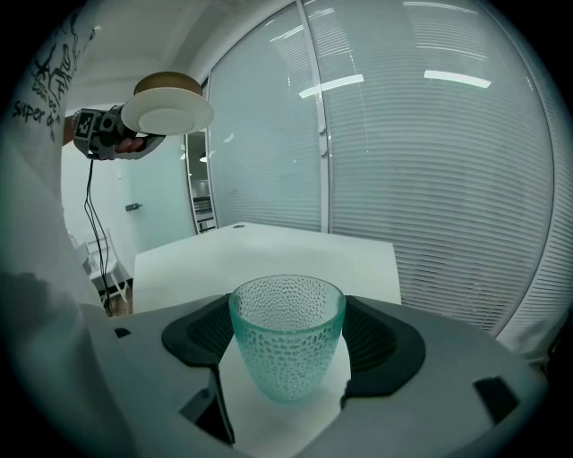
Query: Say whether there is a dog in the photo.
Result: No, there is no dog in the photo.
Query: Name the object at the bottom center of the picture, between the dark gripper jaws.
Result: It is a translucent teal cup with a bumpy texture.
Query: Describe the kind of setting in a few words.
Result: An indoor room with glass partitions
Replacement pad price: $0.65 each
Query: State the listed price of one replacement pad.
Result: $0.65 each
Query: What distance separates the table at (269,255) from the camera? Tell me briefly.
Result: About 15.2 inches.
